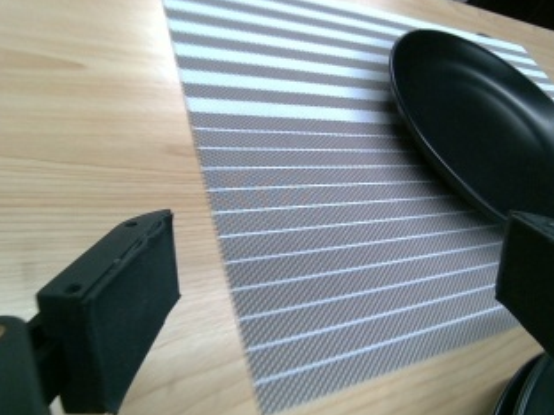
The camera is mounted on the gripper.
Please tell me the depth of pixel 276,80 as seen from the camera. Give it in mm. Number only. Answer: 253
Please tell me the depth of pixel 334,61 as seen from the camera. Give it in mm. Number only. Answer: 290
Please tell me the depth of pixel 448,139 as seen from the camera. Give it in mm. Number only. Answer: 282
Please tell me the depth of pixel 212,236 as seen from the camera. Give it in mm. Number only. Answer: 177
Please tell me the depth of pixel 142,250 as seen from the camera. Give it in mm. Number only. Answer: 80
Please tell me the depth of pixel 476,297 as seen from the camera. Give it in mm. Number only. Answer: 215
